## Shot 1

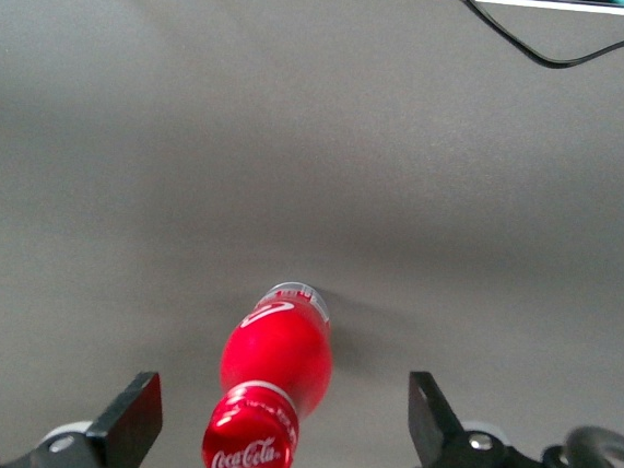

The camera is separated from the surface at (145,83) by 30.4cm.
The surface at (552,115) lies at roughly 30.1cm from the camera.
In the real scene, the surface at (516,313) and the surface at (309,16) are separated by 26.0cm, point to point.
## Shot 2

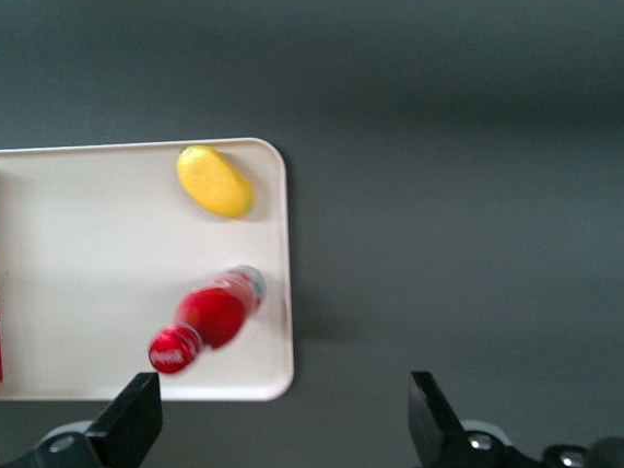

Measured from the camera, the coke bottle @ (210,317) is 29.0cm away.
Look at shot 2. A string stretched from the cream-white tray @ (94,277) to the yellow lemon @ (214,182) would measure 18.0cm.
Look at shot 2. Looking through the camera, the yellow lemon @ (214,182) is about 38.4cm away.
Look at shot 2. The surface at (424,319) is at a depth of 43.0cm.
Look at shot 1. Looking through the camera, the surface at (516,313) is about 30.1cm away.
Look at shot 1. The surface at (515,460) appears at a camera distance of 9.5cm.
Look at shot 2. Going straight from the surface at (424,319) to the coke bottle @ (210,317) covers 23.3cm.
